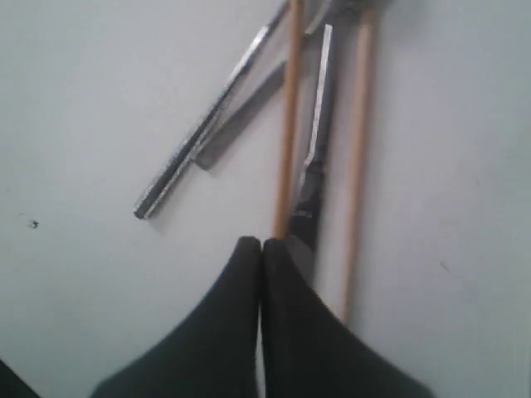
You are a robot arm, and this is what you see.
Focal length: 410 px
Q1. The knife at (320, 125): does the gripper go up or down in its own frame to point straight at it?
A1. Up.

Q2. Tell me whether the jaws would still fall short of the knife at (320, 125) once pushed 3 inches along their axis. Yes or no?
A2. Yes.

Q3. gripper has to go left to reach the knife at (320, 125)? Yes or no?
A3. No.

